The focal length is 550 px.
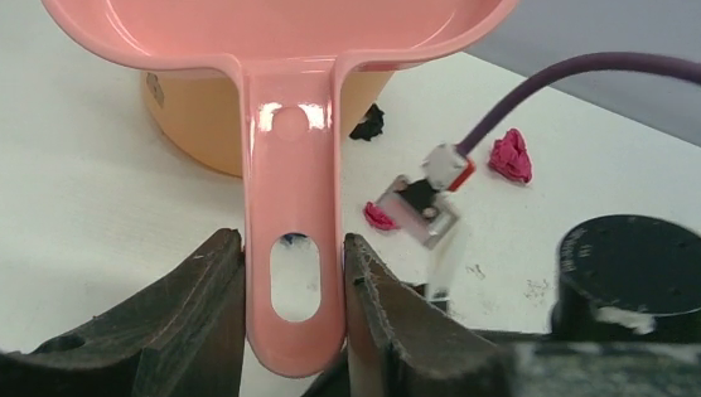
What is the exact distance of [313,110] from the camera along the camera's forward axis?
13.3 centimetres

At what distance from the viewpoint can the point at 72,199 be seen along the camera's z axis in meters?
0.415

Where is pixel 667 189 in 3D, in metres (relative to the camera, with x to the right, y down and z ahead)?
(0.424, -0.013, 0.759)

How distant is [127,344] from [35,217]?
0.383m

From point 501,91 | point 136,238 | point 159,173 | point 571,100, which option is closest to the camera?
point 136,238

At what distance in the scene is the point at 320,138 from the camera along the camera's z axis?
133mm

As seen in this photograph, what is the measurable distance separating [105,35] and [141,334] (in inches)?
3.61

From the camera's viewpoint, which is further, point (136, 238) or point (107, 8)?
point (136, 238)

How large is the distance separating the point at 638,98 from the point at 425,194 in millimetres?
689

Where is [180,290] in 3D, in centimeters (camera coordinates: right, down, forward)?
(-3.1, 1.7, 9.7)

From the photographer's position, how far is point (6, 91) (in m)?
0.443

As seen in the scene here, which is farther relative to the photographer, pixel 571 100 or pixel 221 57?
pixel 571 100

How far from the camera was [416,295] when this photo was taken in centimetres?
9.9

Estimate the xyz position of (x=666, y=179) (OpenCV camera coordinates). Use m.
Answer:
(0.431, -0.027, 0.773)

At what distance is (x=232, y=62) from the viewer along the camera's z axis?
13.0cm

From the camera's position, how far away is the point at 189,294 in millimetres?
95

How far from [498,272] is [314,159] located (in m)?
0.453

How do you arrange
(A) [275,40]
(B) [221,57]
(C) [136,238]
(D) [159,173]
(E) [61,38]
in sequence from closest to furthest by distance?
1. (B) [221,57]
2. (A) [275,40]
3. (C) [136,238]
4. (D) [159,173]
5. (E) [61,38]

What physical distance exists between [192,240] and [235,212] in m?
0.047

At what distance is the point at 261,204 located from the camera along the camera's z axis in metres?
0.131

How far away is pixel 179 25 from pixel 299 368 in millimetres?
98

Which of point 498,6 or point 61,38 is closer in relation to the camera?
point 498,6

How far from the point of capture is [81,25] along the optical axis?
130 millimetres
